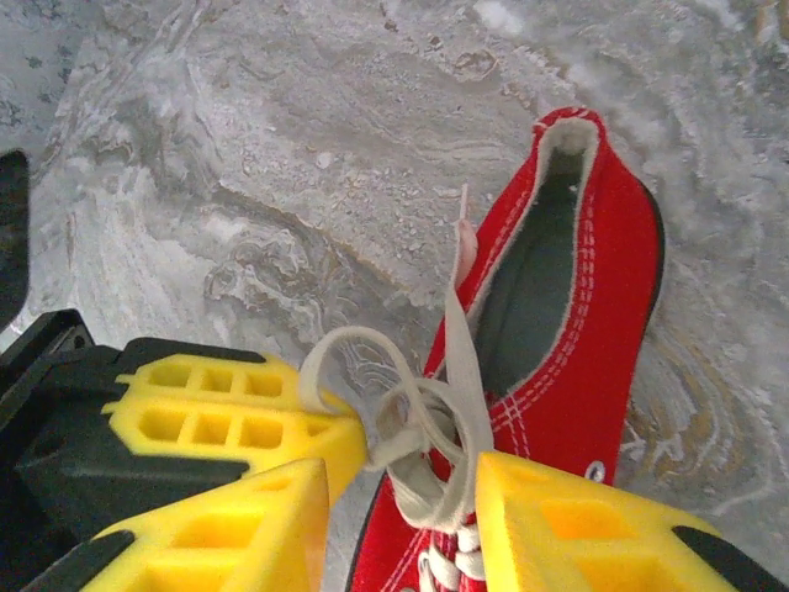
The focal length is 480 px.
Query: If the left and right halves of the photo were swapped, would the marble @ (255, 163) end up in the left half?
a) no
b) yes
Result: a) no
Query: If the camera had to dodge the shoe @ (535, 350), which way should it dodge, left or right?
a) right
b) left
Result: b) left
Query: Ranked by vertical place in the image, with rank 1 nearest the top edge, which of the shoe @ (535, 350) or the marble @ (255, 163) has the higher-numbered rank?
a) the marble
b) the shoe
Result: b) the shoe
Query: Suppose a radar at the camera lens pinged once. Would the echo off the marble @ (255, 163) arrive before the echo off the shoe @ (535, 350)?
a) no
b) yes
Result: a) no
Query: Suppose one were moved onto the camera's line of sight to the other, both keeping their distances. Which of the marble @ (255, 163) or the shoe @ (535, 350) would be blocked?
a) the shoe
b) the marble
Result: b) the marble
